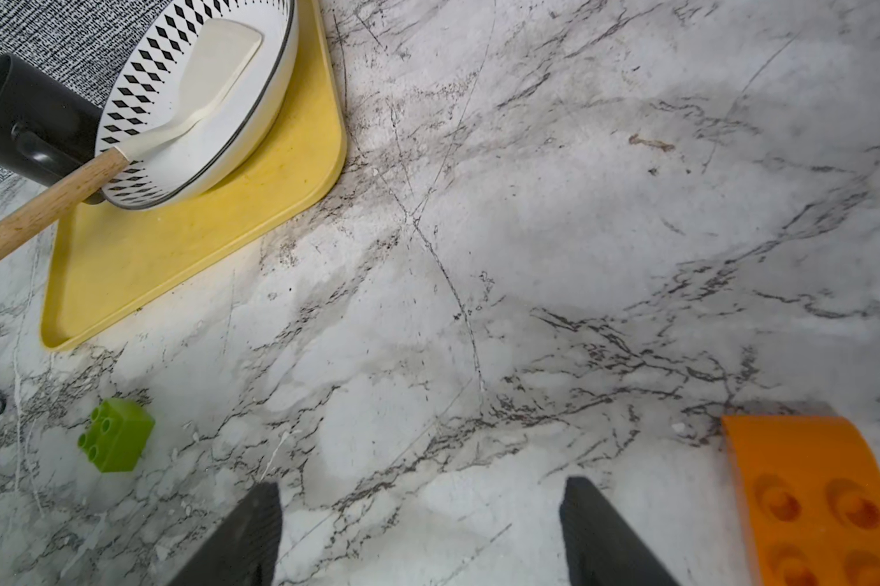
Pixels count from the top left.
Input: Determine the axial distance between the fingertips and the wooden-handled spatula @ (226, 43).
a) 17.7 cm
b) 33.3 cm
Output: b)
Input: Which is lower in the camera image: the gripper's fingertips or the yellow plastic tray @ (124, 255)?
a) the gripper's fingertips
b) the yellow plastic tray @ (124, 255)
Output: a)
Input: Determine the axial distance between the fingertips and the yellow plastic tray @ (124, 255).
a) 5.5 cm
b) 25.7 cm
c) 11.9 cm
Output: b)
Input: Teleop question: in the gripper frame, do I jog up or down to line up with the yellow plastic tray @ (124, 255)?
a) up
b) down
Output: b)
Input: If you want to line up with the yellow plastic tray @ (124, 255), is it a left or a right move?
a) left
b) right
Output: a)
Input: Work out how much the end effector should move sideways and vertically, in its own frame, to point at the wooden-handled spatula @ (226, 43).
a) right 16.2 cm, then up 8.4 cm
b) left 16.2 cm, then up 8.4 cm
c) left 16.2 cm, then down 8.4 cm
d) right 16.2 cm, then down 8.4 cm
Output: b)
